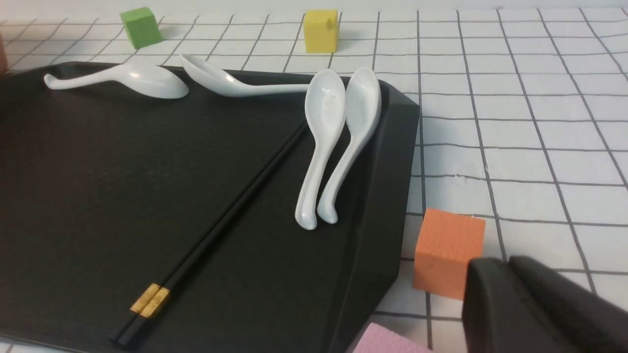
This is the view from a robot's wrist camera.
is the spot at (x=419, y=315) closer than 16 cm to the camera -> No
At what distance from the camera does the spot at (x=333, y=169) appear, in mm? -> Roughly 350 mm
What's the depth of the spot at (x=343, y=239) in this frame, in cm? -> Roughly 29.6 cm
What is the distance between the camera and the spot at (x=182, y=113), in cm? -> Roughly 42.8 cm
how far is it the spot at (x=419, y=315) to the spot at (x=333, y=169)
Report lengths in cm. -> Roughly 13.7 cm
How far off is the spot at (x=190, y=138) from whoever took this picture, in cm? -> Roughly 39.7 cm
